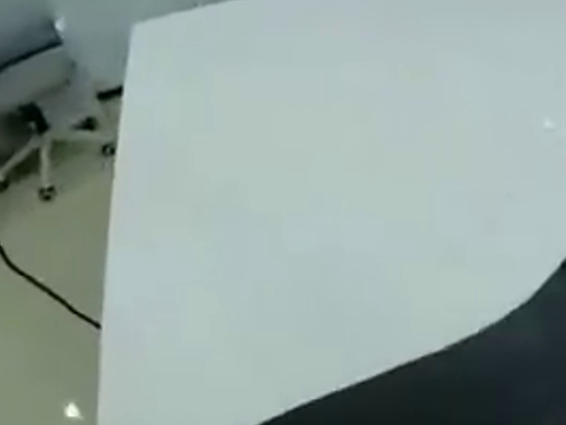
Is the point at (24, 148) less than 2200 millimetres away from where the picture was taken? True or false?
true
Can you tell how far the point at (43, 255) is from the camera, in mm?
1454 millimetres
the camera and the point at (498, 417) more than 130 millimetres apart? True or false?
true
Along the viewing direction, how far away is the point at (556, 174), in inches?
14.6 inches
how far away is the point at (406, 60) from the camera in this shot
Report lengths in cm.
54.7 centimetres
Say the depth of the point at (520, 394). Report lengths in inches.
8.8 inches
